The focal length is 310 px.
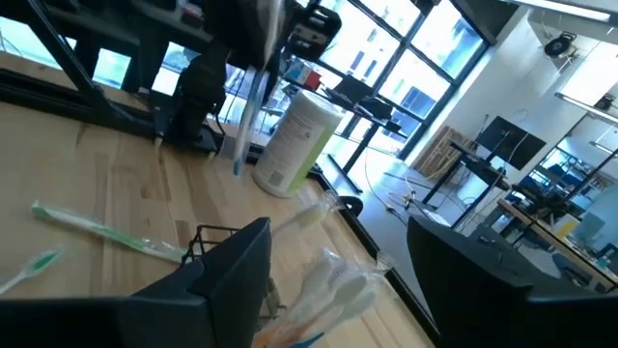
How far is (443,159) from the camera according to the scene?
500.4 cm

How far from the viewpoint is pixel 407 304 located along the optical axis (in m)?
0.594

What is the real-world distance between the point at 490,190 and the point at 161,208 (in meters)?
3.571

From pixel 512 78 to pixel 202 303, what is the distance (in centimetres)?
566.2

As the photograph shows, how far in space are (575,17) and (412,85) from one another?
2007 millimetres

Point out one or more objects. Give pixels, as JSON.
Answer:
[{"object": "black caddy", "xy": [217, 241]}]

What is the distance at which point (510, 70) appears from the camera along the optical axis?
4.594 m

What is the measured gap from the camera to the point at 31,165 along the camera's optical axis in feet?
1.302

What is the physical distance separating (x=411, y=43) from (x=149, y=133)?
4381mm

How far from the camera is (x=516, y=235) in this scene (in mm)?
2944

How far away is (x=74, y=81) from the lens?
1.615ft

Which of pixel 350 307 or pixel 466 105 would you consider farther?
pixel 466 105

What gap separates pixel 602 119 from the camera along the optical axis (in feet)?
14.498

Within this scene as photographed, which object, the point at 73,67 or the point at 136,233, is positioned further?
the point at 73,67

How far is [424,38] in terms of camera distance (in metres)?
4.296

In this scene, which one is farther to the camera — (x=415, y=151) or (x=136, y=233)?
(x=415, y=151)

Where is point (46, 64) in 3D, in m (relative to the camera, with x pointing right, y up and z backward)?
(-0.517, 0.211, -0.598)

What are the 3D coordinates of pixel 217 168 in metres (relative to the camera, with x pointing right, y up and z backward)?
(-0.197, 0.010, -0.636)
